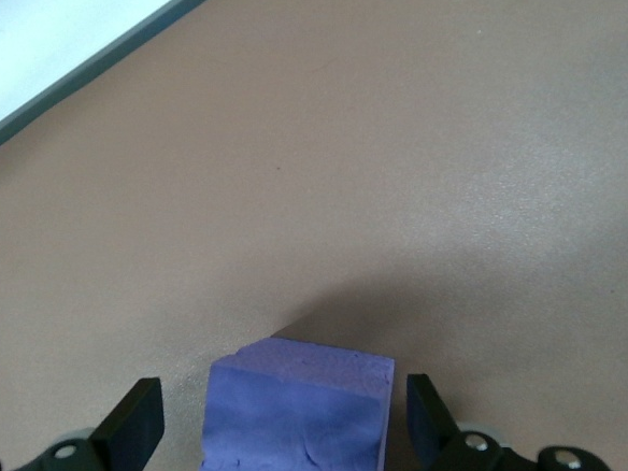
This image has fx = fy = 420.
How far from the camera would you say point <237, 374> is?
~140 mm.

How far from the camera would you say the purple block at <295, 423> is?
~134 mm.

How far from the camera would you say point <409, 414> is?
~147 mm.

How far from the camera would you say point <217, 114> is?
~208 mm.

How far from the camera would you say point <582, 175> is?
~167 mm.

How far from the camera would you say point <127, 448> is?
~122 mm.

